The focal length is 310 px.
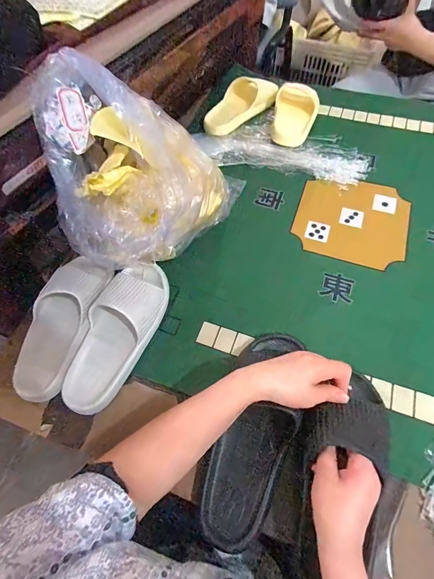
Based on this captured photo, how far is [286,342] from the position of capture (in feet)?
1.606

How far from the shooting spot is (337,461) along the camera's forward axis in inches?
14.40

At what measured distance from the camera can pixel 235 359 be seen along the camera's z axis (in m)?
0.499

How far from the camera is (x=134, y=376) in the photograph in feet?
1.621

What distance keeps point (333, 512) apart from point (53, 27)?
78.4 cm

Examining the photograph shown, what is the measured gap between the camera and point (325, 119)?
79.7cm

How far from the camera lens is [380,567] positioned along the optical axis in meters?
0.371

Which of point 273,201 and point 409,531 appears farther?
point 273,201

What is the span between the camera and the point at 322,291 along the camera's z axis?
55.2 centimetres

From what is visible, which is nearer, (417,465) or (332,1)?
(417,465)

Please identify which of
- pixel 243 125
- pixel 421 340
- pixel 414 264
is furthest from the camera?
pixel 243 125

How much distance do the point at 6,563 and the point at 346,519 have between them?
306mm

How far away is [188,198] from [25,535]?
1.339ft

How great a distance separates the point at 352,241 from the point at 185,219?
348 millimetres

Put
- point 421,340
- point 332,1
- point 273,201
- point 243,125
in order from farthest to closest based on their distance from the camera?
point 332,1, point 243,125, point 273,201, point 421,340

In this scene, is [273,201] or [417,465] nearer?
[417,465]

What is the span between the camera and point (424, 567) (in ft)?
1.196

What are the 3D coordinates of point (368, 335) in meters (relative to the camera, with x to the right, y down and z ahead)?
(0.251, 0.076, 0.514)

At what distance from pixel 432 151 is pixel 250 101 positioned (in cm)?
46.5

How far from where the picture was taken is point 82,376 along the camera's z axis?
1.561 ft

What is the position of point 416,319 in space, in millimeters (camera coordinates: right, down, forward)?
(334, 51, 519)

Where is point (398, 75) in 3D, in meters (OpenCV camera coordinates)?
(0.563, -0.663, 0.963)
